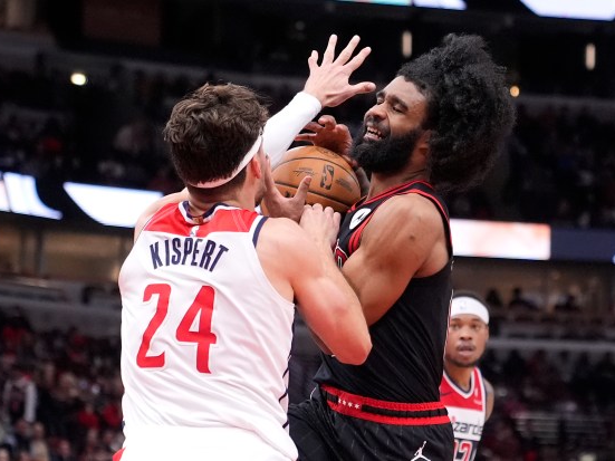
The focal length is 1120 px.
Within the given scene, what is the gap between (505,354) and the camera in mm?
21167

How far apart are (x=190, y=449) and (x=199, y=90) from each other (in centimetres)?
108

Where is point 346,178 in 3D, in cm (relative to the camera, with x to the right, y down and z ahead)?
(16, -21, 447)

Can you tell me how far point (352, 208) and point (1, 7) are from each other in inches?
830

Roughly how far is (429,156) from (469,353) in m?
3.47

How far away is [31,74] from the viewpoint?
901 inches

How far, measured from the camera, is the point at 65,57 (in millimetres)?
23794

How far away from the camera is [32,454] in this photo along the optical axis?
45.7ft

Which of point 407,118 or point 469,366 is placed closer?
point 407,118

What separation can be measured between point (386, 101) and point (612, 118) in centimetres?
2265

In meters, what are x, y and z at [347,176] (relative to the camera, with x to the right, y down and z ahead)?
(0.16, -0.21, 4.48)

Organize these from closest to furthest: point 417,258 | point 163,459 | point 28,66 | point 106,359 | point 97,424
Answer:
point 163,459
point 417,258
point 97,424
point 106,359
point 28,66

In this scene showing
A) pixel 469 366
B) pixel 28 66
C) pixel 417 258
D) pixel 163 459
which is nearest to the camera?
pixel 163 459

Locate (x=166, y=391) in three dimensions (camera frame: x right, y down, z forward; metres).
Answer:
(-0.41, 0.46, 3.25)

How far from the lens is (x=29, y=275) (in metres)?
20.7

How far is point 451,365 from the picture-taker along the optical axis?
24.7 ft

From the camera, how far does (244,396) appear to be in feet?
10.6

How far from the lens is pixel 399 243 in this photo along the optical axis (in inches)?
154

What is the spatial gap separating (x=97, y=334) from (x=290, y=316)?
16.9 m

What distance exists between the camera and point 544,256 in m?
22.3

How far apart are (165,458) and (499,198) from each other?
2102 cm

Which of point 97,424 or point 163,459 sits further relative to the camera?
point 97,424

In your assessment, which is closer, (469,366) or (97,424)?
(469,366)
